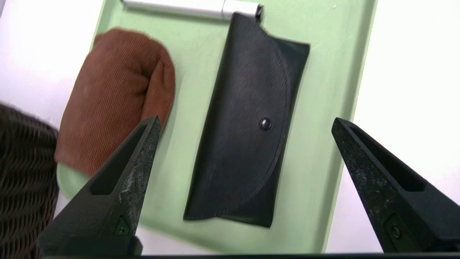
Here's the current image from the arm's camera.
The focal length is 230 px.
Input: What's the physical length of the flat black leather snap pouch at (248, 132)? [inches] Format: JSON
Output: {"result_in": 5.8}
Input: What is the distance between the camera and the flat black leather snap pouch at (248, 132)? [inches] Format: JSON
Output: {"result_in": 7.0}
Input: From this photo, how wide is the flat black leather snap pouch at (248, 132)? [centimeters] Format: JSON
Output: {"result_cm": 6.6}
